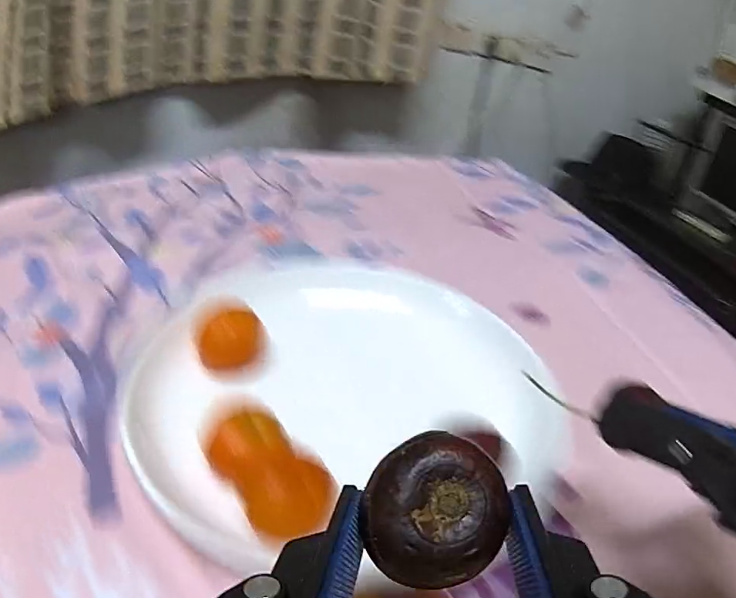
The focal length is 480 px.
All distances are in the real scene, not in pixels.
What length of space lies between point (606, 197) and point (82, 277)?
123.5 cm

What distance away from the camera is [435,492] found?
111 millimetres

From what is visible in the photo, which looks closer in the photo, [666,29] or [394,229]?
[394,229]

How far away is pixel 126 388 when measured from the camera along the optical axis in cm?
23.2

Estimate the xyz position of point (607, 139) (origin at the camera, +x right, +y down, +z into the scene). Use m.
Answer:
(0.629, -0.464, 1.134)

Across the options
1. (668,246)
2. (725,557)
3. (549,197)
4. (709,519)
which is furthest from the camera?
(668,246)

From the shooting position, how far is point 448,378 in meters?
0.31

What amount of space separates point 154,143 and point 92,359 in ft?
2.69

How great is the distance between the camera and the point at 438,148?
1.20 metres

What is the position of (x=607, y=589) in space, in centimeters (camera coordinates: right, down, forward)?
(4.0, 4.8, 6.1)

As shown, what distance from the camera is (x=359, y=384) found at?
0.979 feet

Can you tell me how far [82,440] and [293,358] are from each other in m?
0.15

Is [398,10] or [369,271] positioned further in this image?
[398,10]

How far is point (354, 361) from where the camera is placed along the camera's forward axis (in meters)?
0.32

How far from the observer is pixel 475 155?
1.24m

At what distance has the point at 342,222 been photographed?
20.04 inches

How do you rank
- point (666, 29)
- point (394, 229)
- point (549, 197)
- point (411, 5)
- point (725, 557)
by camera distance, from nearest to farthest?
point (725, 557)
point (394, 229)
point (549, 197)
point (411, 5)
point (666, 29)

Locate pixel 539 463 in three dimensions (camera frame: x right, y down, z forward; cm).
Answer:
(9.1, 8.6, 23.0)

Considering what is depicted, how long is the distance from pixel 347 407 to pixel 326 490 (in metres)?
0.09

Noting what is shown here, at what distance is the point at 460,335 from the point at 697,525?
0.692 ft

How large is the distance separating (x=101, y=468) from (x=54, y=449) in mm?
41

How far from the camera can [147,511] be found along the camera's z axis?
0.20 metres

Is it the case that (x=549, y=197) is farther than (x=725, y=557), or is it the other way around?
(x=549, y=197)
